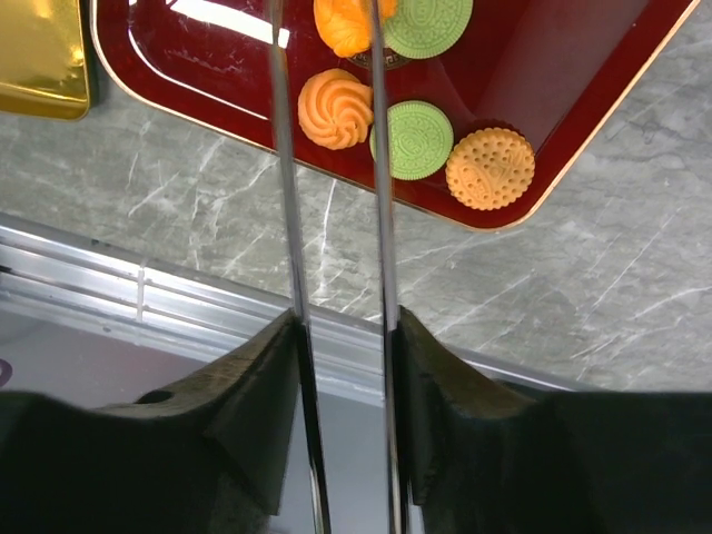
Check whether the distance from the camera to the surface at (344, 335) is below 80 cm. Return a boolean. True
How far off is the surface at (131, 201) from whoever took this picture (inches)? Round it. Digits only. 11
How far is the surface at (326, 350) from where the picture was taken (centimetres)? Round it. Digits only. 36
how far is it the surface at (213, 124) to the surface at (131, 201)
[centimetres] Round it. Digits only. 10
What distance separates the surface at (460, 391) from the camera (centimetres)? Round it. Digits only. 8
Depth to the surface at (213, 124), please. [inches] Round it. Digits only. 9
